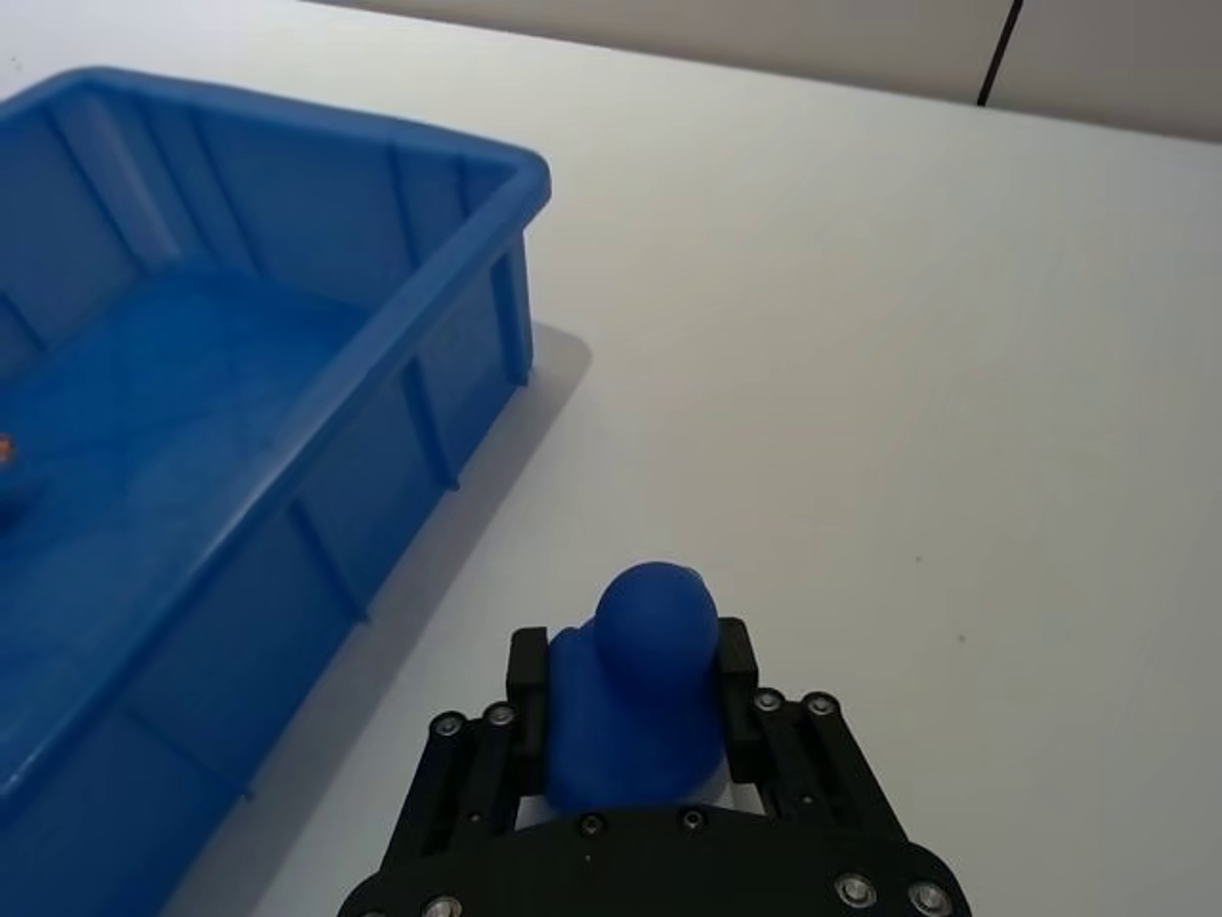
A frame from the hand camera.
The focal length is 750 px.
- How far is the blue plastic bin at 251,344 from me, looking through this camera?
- Roughly 0.263 m.
